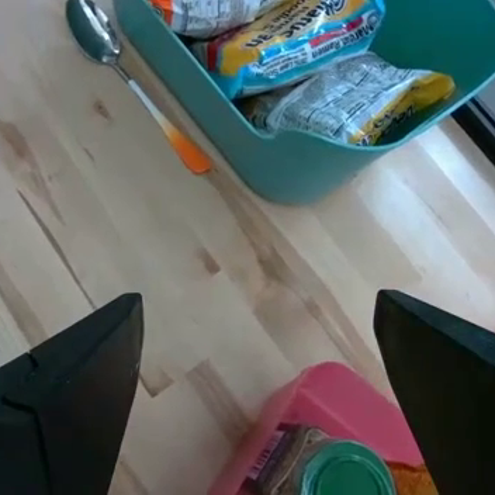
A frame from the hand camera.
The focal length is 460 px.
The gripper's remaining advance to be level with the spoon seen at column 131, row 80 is 29cm.
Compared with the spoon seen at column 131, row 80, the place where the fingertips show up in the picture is lower.
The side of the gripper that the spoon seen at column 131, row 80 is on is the left.
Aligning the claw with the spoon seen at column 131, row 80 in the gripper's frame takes 9cm to the left and 5cm up.
